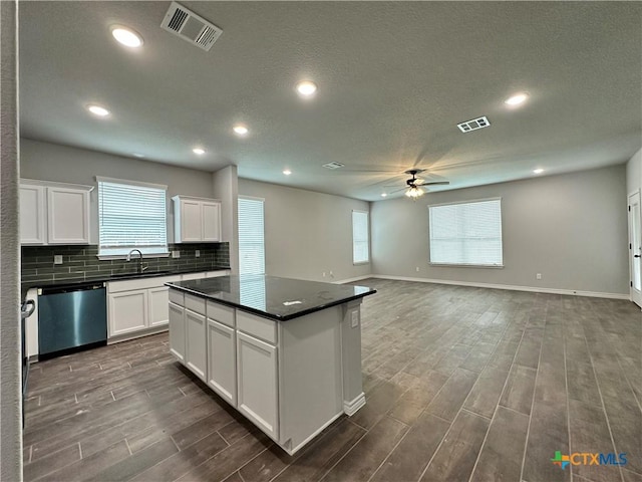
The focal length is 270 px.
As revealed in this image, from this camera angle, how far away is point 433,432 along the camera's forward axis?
193 centimetres

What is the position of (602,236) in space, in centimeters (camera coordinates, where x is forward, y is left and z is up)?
(575, -593, 10)

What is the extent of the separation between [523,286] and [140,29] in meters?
8.25

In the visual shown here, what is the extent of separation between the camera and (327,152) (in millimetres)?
4332

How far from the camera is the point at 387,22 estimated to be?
1814 mm

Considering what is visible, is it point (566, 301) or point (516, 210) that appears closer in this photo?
point (566, 301)

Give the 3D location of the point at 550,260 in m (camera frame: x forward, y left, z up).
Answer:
(6.33, -5.32, -0.45)

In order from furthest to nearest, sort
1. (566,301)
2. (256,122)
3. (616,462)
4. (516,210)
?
(516,210) → (566,301) → (256,122) → (616,462)

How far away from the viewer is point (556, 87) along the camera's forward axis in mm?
2627

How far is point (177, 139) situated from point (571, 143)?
5766mm

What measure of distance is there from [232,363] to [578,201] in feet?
25.1

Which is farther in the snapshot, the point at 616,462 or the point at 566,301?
the point at 566,301

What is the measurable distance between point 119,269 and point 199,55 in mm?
3624

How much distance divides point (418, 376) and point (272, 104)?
3.14m

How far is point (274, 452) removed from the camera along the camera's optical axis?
5.83 ft

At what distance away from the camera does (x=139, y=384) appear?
2668 mm

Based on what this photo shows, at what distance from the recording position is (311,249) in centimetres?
755

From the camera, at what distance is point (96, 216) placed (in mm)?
4082

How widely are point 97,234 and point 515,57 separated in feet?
17.8

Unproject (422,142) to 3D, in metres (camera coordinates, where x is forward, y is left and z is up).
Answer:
(3.96, -1.48, 1.43)

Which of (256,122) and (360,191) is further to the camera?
(360,191)

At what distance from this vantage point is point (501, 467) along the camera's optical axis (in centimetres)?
163

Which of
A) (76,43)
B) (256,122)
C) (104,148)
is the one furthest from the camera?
(104,148)
